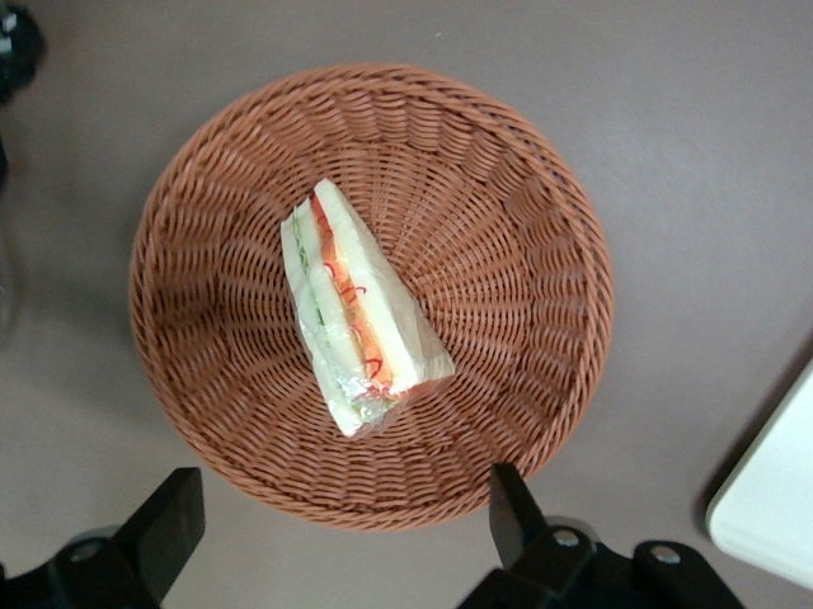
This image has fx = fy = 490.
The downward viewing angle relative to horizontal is 76°.
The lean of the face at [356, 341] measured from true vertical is 47°.
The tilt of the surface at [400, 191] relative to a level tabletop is 4°.
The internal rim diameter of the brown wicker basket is 27.3 centimeters.
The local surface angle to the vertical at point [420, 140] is 30°.
